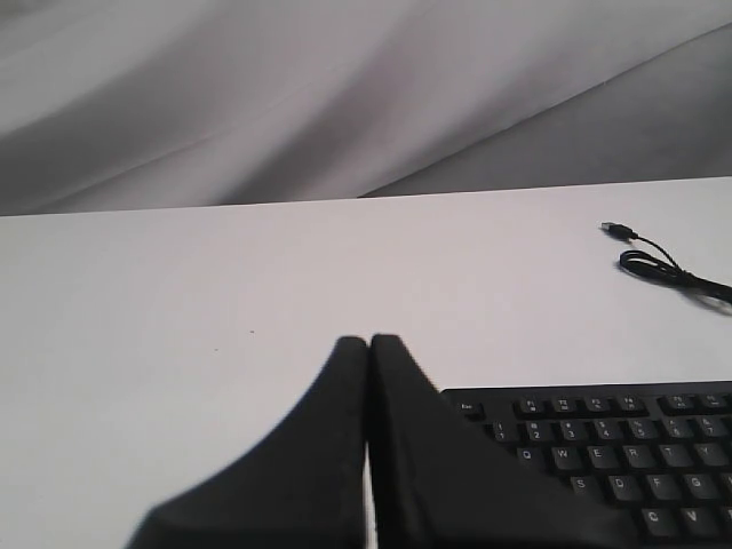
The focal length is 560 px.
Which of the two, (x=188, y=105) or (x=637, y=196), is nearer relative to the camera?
(x=637, y=196)

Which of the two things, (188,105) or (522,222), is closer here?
(522,222)

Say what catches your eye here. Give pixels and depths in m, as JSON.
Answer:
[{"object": "keyboard", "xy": [619, 458], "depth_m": 0.313}]

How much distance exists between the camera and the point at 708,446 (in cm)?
31.7

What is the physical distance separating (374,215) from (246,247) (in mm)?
136

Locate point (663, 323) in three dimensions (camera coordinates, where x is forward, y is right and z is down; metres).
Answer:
(0.436, 0.230, 0.057)

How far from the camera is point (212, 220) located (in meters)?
0.600

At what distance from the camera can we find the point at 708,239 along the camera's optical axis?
1.747 ft

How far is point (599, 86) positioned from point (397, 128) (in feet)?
0.895

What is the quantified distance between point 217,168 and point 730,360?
629 mm

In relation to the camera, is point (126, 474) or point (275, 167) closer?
point (126, 474)

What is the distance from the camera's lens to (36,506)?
33.2 cm

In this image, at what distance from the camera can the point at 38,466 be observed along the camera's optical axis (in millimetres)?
355

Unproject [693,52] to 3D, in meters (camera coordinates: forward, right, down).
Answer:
(0.727, 0.422, -0.252)

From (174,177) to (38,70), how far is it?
20.1cm

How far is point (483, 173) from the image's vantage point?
0.836 m

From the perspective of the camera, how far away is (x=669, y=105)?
76.8 cm

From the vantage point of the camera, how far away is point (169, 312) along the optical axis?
1.563 feet
